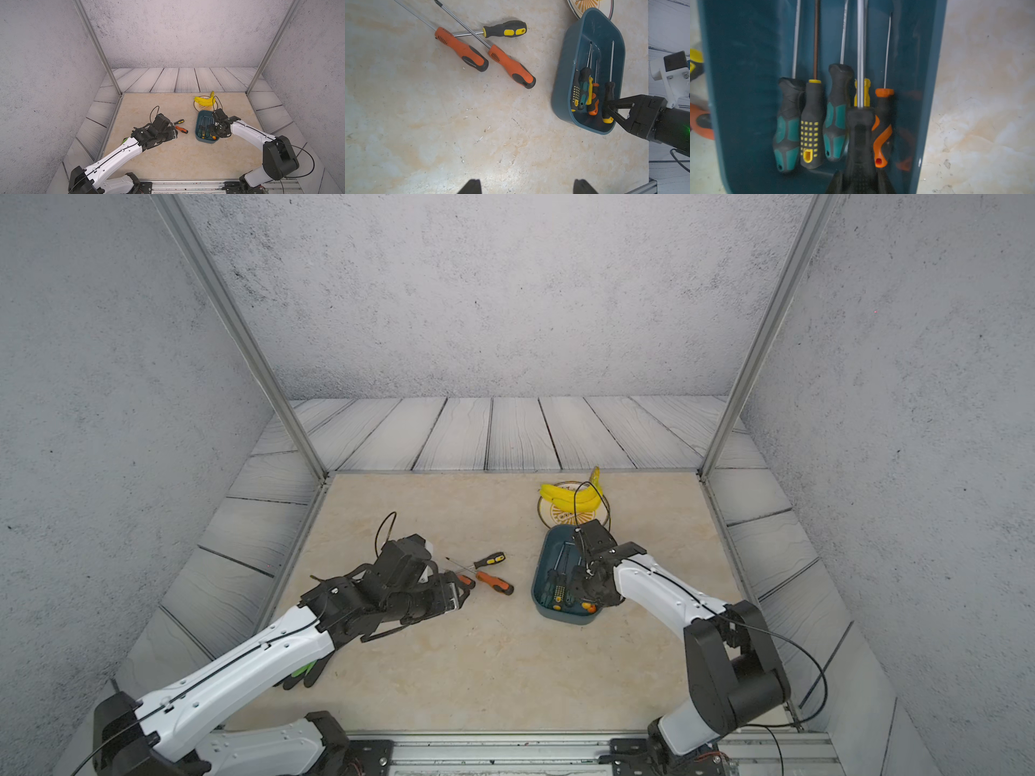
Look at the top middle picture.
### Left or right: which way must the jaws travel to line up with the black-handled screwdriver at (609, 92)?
Right

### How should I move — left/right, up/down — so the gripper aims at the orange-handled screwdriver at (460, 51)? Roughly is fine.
Left by 93 mm and up by 51 mm

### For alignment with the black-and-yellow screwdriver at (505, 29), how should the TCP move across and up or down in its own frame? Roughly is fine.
Left by 30 mm and up by 77 mm

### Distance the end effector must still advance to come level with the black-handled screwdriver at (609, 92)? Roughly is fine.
236 mm

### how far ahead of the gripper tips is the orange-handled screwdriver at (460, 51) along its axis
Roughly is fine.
165 mm

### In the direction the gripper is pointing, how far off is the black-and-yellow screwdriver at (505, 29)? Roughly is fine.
218 mm

